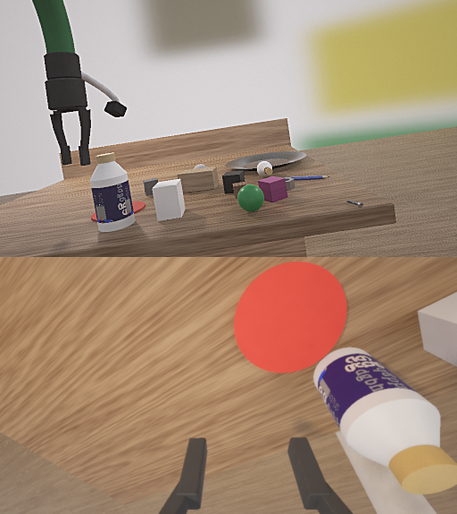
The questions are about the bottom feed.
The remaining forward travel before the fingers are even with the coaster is 10.1 centimetres.
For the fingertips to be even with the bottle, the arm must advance 0.9 centimetres.
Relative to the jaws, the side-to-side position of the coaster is 4.4 centimetres to the right.
